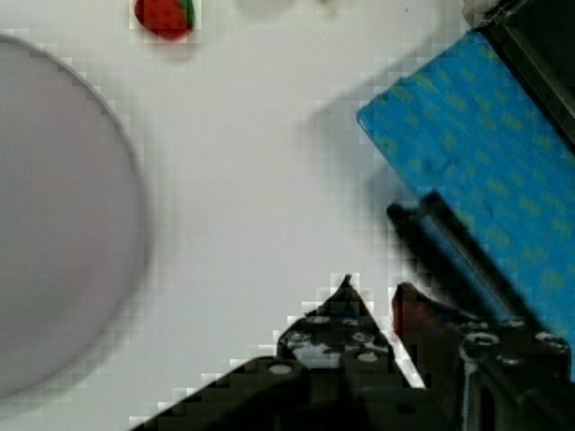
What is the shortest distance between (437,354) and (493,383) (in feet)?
0.085

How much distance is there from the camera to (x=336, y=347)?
0.394 feet

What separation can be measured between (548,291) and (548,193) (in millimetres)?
65

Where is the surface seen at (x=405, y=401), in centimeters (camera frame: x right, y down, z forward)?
(1.8, 2.9, 8.7)

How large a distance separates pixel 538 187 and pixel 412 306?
253mm

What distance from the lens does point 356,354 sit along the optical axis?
0.115 metres

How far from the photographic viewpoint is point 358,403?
8.6 centimetres

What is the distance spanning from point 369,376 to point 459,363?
3.2 cm

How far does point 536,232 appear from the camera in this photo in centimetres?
36.9

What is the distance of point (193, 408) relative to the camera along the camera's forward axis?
3.60 inches

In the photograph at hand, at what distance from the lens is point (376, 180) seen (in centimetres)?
39.1

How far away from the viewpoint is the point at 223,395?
96 millimetres

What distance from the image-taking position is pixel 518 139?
368 millimetres

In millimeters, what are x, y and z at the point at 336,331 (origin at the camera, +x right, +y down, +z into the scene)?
(12, 27, 131)

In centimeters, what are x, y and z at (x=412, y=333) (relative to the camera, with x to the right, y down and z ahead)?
(3.4, 3.3, 15.4)

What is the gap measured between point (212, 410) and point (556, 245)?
0.337m

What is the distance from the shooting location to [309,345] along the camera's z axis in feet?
0.405
